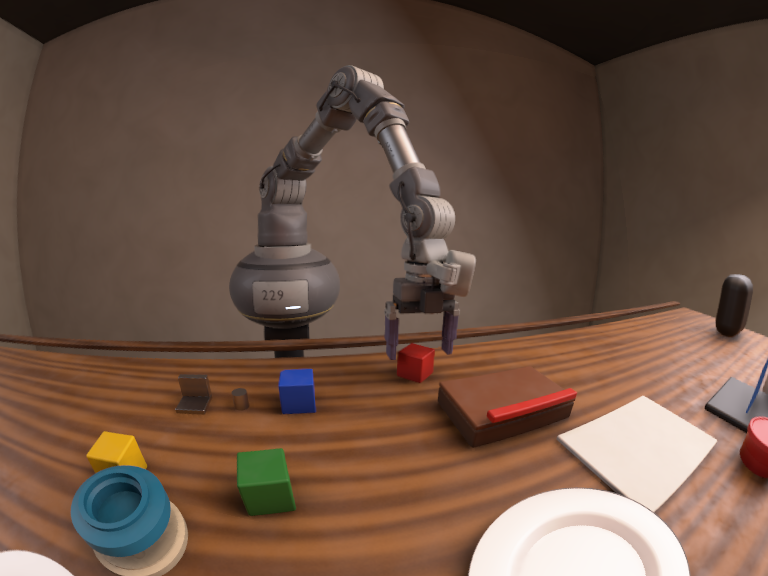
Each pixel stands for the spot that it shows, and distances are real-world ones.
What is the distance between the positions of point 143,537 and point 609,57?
4.216 meters

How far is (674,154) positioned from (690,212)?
0.550 metres

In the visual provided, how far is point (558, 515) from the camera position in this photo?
0.702 ft

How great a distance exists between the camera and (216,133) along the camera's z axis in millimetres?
1788

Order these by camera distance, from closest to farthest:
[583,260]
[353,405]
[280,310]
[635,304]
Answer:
[353,405] → [280,310] → [635,304] → [583,260]

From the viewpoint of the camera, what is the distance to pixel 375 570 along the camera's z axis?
0.187 m

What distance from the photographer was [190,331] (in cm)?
204.2

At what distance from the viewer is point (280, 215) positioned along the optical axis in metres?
0.779

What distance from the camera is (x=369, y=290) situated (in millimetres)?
2311

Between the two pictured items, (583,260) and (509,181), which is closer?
(509,181)

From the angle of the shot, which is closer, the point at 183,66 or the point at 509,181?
the point at 183,66

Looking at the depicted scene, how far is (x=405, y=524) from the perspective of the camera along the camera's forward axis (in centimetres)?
23.9

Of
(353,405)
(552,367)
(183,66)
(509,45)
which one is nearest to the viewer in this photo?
(353,405)

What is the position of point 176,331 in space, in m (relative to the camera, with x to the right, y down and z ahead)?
(-1.589, 0.333, 2.012)

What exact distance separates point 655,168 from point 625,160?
1.275ft

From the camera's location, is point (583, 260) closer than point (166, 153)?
No

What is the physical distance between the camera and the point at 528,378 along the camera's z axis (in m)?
0.451

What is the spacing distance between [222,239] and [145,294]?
78.7 centimetres

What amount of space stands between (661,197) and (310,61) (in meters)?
3.201

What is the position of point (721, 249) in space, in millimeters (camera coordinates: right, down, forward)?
(2705, -309, 1427)

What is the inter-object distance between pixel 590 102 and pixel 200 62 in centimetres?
369.8

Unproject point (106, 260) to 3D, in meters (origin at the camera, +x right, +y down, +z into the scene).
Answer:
(-2.156, -0.214, 1.744)

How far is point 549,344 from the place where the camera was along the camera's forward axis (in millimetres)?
678
